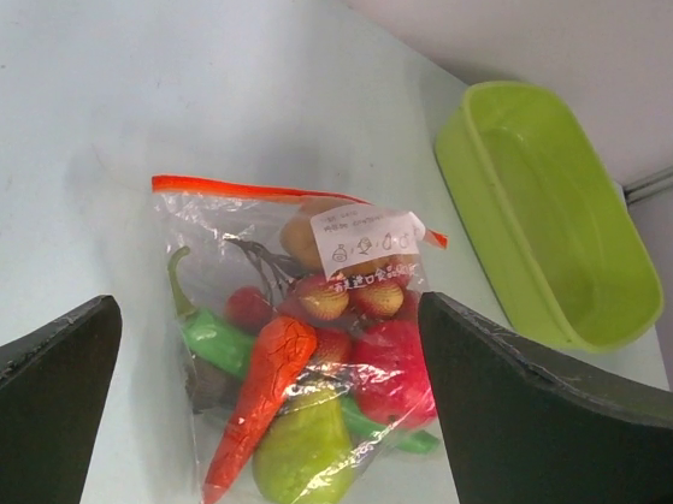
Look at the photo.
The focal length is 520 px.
| larger camera distance point (485, 415) or point (367, 11) | point (367, 11) |
| point (34, 288) distance from viewpoint | 34.7 cm |
| depth at point (541, 105) | 78.2 cm |
| point (213, 430) camera range | 36.6 cm |
| point (75, 158) distance to camera | 39.7 cm |
| distance from point (485, 415) to point (34, 288) | 34.3 cm |
| point (373, 307) camera distance | 38.7 cm |
